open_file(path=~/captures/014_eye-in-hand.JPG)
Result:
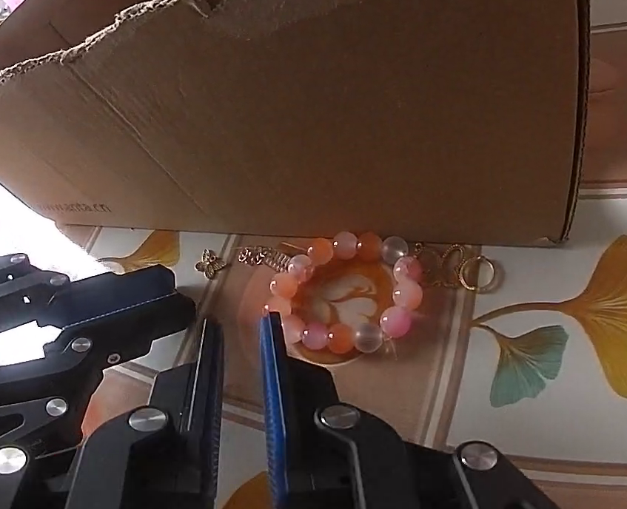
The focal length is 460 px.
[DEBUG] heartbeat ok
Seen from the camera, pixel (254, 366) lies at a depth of 16.1 centimetres.
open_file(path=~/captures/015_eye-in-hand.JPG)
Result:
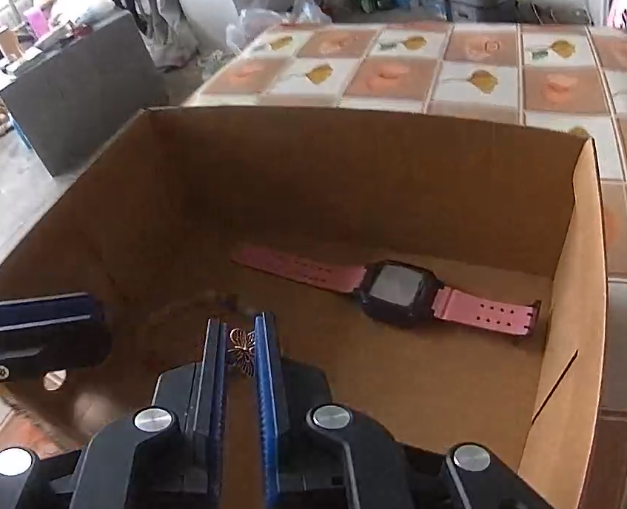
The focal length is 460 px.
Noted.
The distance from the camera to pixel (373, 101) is 46.4 centimetres.
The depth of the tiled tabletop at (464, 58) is 49.7 centimetres.
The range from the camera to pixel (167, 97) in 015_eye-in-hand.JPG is 163.5 centimetres.
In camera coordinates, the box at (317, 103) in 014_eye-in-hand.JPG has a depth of 11.2 centimetres.
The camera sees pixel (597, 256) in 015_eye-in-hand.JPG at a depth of 16.4 centimetres.
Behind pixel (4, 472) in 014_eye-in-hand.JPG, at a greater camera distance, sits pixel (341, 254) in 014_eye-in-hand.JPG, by 11.1 centimetres.
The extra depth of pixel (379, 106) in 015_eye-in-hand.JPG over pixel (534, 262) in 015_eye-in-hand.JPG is 18.3 centimetres.
